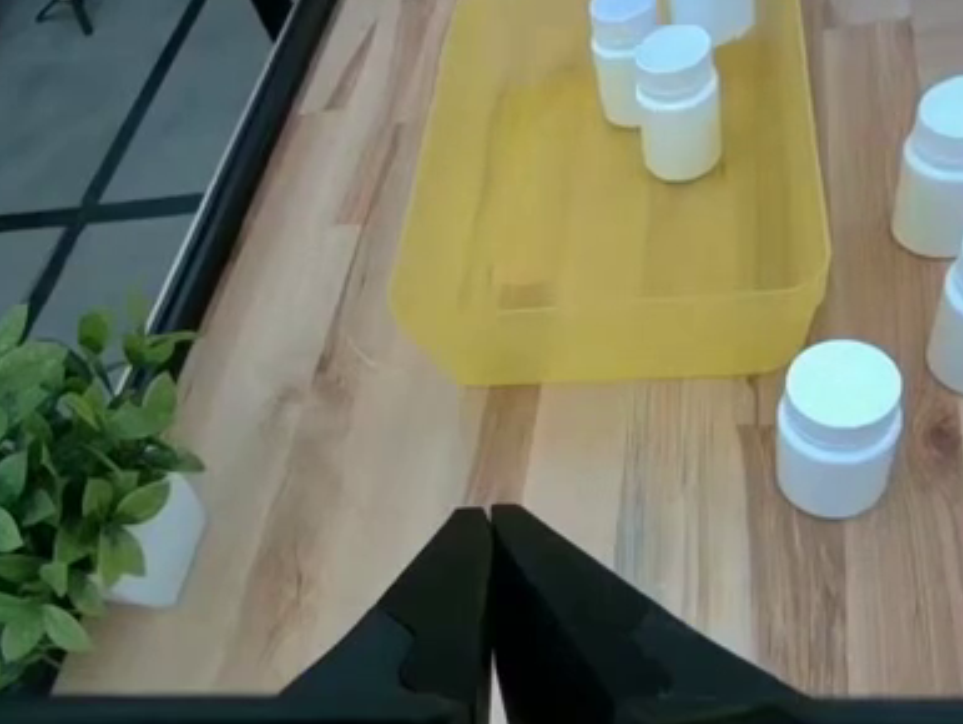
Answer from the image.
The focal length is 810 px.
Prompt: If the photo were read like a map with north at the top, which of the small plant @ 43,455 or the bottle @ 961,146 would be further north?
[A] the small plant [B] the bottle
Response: B

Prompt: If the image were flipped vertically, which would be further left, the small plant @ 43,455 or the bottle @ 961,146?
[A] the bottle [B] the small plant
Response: B

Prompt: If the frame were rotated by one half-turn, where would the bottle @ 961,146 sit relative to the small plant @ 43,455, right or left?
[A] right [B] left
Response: B

